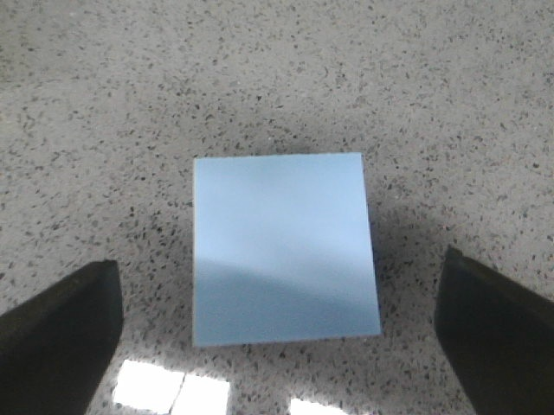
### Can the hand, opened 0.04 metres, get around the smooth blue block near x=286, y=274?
Nope

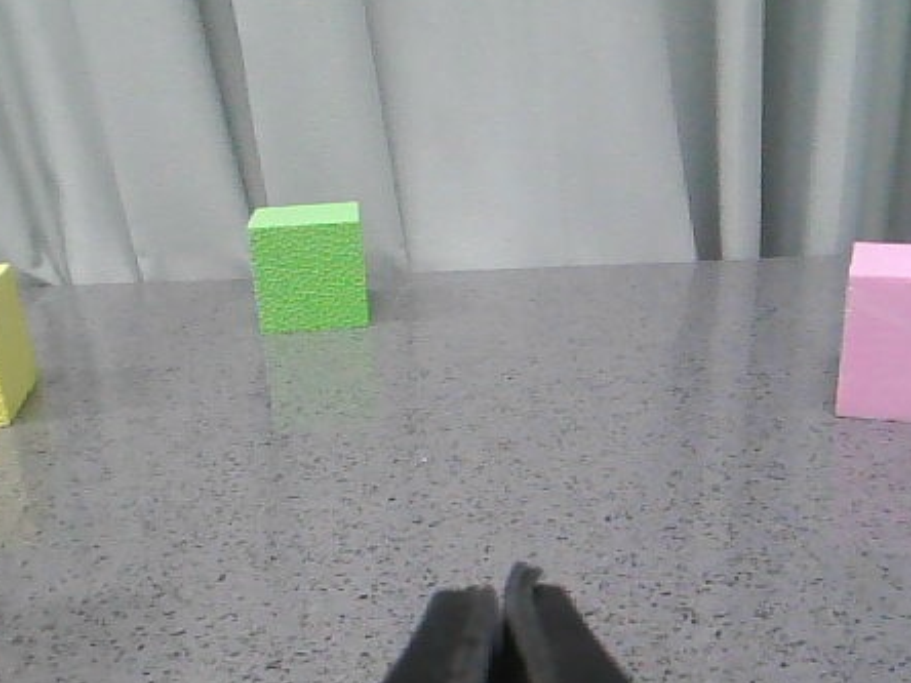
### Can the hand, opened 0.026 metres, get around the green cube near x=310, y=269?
Nope

